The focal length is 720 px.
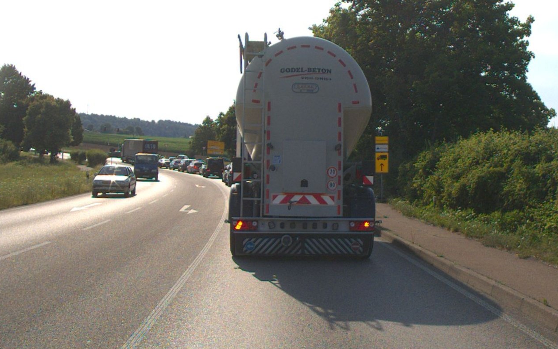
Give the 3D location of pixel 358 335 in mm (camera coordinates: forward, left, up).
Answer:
(6762, -757, -1457)

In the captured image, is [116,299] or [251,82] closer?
[116,299]

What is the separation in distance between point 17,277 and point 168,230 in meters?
7.64

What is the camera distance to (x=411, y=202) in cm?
2333

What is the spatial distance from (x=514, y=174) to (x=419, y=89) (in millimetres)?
15721

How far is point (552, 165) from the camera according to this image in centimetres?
1485

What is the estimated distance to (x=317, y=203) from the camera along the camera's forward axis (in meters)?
12.0

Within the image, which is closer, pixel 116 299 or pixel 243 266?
pixel 116 299

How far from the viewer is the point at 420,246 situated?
44.1ft

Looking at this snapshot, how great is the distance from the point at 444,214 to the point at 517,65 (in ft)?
46.6

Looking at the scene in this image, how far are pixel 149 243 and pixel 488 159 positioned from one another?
9292mm

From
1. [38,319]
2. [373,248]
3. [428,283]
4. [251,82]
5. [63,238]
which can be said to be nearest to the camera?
[38,319]

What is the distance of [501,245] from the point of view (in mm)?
13610

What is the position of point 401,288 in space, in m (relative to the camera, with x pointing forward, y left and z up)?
(9.37, -1.61, -1.43)

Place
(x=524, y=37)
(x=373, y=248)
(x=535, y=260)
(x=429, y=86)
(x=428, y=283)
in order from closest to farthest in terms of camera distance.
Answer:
1. (x=428, y=283)
2. (x=535, y=260)
3. (x=373, y=248)
4. (x=429, y=86)
5. (x=524, y=37)

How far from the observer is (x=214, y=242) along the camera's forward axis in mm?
15099

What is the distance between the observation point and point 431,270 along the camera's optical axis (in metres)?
11.2

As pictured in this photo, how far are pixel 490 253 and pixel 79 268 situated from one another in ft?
22.6

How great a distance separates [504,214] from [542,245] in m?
3.52

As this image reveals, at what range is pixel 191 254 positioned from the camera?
42.1 feet

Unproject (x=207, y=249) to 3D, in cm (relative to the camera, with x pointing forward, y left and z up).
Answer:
(1377, 136, -137)

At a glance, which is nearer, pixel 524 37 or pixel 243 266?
pixel 243 266

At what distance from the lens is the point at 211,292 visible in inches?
353
